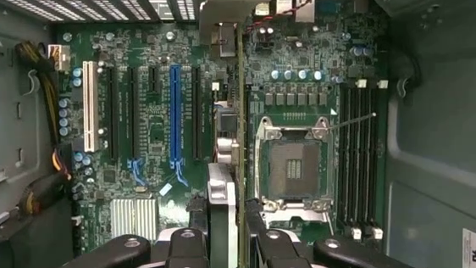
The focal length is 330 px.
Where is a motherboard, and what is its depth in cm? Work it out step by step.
Location: (152, 100)
Endpoints: (59, 132), (385, 117)
Size in pixels = √((385 − 59)² + (132 − 117)²) = 326 px
True size ≈ 31.7 cm
Distance = focal length × true size / size in pixels = 330 × 31.7 / 326 = 32.1 cm
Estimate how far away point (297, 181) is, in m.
0.326
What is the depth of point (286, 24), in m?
0.320
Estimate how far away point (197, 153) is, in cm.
32.4
